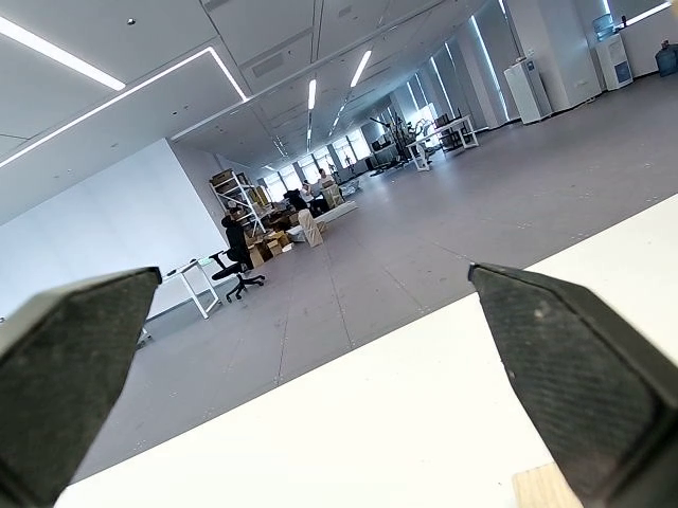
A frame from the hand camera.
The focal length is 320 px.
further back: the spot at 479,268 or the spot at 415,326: spot at 415,326
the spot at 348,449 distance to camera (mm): 315
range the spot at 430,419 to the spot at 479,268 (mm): 261
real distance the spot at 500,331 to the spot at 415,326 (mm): 387
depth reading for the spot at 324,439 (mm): 343
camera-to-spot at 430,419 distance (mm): 303
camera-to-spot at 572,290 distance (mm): 63
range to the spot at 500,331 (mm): 82
